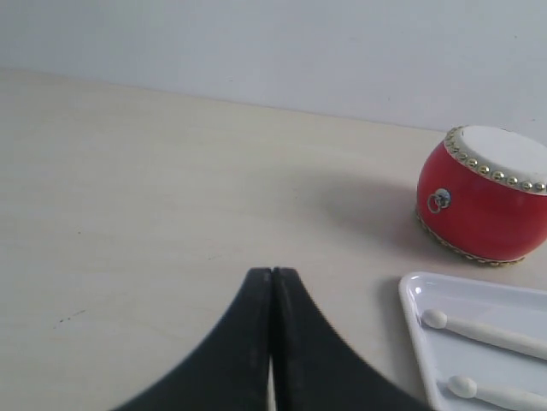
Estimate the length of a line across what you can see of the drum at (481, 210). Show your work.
True span: about 14.9 cm
Edges: (481, 126), (481, 262)
Span in pixels = 262 - 126 = 136 px
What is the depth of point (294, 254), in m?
0.407
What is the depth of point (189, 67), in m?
0.677
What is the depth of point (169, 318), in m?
0.324
